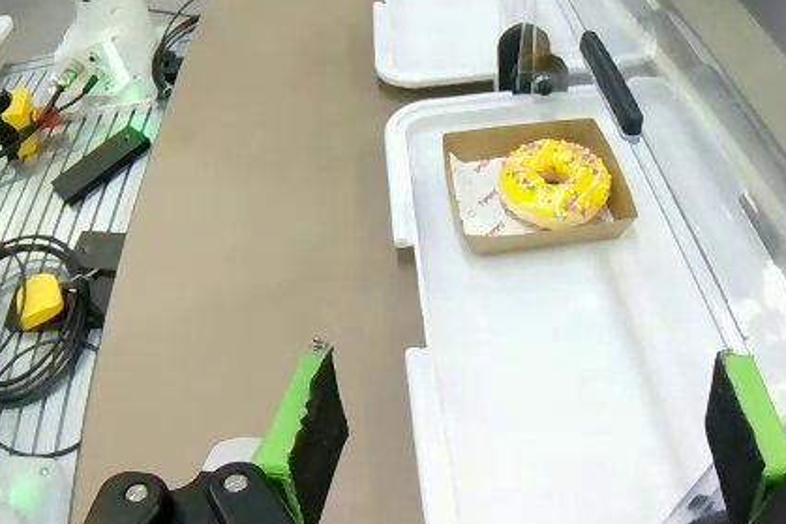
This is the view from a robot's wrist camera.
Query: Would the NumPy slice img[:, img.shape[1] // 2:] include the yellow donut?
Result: yes
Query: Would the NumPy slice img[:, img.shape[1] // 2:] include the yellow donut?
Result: yes
